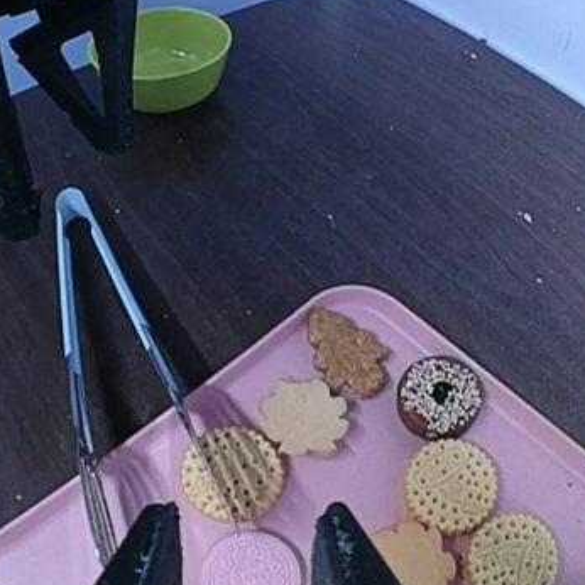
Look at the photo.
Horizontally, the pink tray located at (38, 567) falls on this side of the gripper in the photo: left
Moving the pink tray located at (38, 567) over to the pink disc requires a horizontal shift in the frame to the right.
